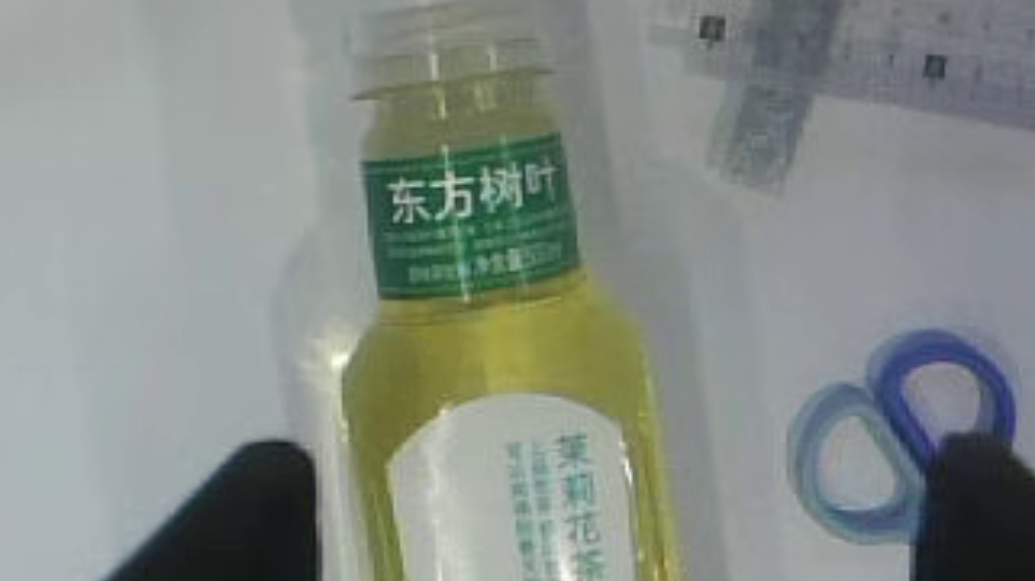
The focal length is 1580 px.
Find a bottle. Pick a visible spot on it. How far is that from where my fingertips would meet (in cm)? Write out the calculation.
Where the fingertips would meet: pixel (616, 549), depth ≈ 12.0 cm
Bottle: pixel (498, 385), depth ≈ 28.9 cm
Forward = object depth - fingertip depth = 28.9 - 12.0 = 16.9 cm
Right of the fingertips ≈ -1.8 cm
Down from the fingertips ≈ 1.5 cm
Total distance = √(forward² + right² + down²) = √(16.9² + (-1.8)² + 1.5²) = 17.1 cm
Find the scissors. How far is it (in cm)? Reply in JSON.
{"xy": [885, 408], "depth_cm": 35.7}
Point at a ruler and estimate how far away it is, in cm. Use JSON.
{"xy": [1026, 40], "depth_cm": 36.0}
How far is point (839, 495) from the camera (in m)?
0.36
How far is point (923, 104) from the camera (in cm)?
35.8
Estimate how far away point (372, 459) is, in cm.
29.5
